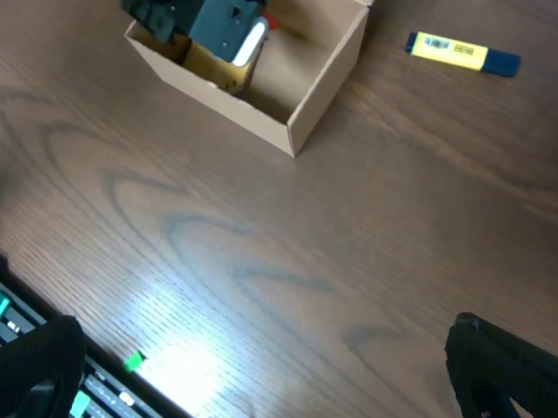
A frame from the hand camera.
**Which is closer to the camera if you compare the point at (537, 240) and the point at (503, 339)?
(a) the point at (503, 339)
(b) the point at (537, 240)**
(a) the point at (503, 339)

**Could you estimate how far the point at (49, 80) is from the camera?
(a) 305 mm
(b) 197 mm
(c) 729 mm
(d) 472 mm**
(d) 472 mm

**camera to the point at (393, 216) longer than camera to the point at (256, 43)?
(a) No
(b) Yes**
(b) Yes

